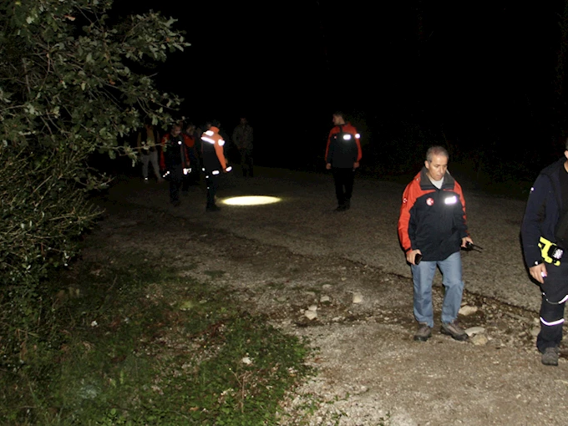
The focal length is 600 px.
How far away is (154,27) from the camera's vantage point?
6055 mm

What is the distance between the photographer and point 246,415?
433cm

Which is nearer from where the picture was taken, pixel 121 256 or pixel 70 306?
pixel 70 306

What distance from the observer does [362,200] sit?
12.9 meters

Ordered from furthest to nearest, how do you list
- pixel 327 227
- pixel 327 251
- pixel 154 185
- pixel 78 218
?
pixel 154 185, pixel 327 227, pixel 327 251, pixel 78 218

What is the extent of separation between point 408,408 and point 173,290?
12.5 feet

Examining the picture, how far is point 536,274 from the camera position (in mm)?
4830

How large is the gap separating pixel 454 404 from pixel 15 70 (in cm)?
491

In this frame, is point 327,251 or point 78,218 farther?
point 327,251

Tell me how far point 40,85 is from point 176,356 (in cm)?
271

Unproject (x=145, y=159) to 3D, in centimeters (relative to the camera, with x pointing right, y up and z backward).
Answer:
(-425, 163, -1846)

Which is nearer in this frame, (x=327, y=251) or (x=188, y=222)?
(x=327, y=251)

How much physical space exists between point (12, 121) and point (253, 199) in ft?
30.1

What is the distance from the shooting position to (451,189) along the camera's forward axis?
537 cm

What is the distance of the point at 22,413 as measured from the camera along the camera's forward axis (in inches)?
179

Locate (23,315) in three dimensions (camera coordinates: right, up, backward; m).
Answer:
(-2.23, -0.88, -5.17)

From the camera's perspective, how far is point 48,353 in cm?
534

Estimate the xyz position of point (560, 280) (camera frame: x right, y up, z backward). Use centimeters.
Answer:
(223, -54, -481)

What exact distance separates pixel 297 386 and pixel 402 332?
1417mm

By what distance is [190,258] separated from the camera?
8794 mm

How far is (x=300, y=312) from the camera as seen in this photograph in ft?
21.2

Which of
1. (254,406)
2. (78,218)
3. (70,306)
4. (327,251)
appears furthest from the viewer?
(327,251)

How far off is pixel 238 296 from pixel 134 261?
7.96 ft
